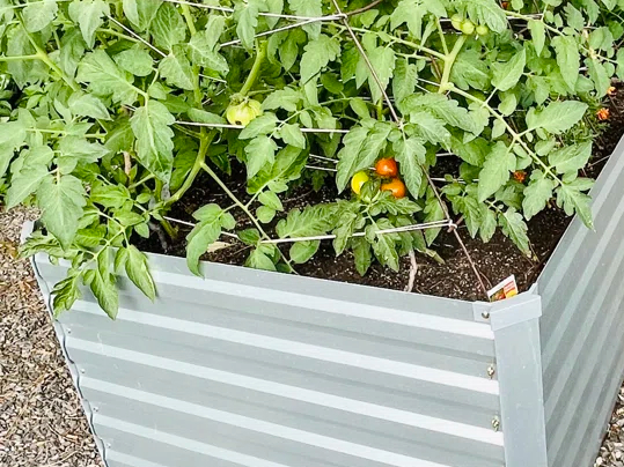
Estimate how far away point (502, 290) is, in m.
1.210
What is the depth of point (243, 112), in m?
1.273
